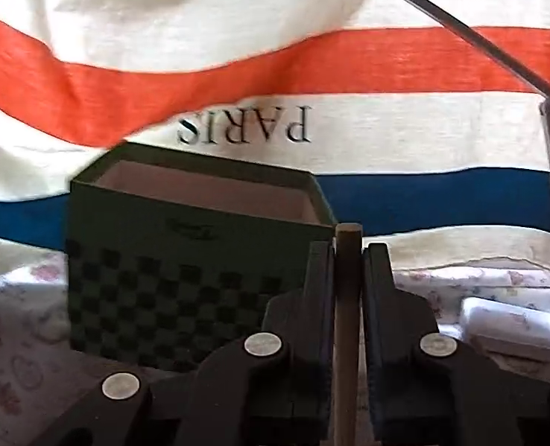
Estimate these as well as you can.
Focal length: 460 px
Give an estimate of the distance between the surface at <347, 255> and the surface at <270, 267>. (in cm) No need to be exact. Leave out the unit.
17
Please report the distance between the lens and the surface at <347, 255>. (in cm) No need to be exact. Leave out the unit.
12
depth of the surface at <270, 267>
(in cm) No need to be exact. Leave out the unit.
29
What is the depth value of the surface at <478, 106> (cm)? No need to be exact. Leave out the unit.
39
Looking at this photo, what's the depth of the surface at <536, 176> (cm)? No need to be exact. Leave out the unit.
40
What depth does the camera see the surface at <392, 164> at (cm)? No need to be exact. Leave out the unit.
42
what depth is the surface at <440, 320> at
(in cm) No need to be exact. Leave out the unit.
45
please estimate depth for the surface at <491, 229>
(in cm) No need to be exact. Leave out the unit.
44
